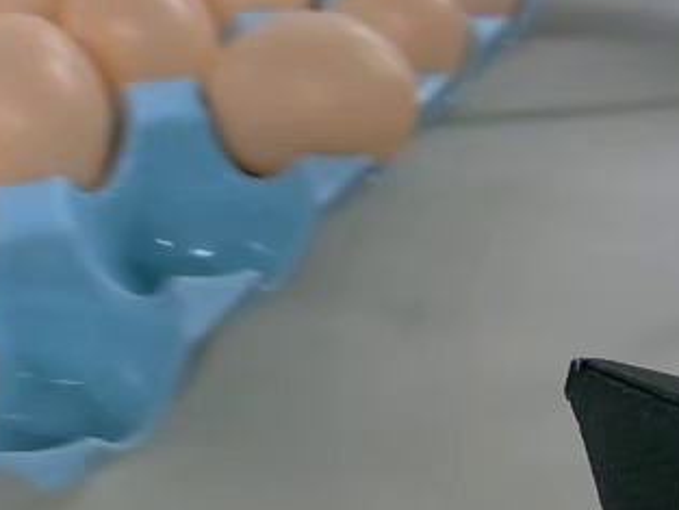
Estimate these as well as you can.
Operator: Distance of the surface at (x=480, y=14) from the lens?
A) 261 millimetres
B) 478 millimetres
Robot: A
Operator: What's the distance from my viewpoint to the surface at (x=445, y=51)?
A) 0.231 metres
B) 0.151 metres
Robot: A
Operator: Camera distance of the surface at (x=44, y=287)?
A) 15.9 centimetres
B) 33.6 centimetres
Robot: A
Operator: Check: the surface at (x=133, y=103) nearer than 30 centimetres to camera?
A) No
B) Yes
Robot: B
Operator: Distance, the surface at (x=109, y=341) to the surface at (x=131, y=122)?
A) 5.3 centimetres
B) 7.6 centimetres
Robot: A
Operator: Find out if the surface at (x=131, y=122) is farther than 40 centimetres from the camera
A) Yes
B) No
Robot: B
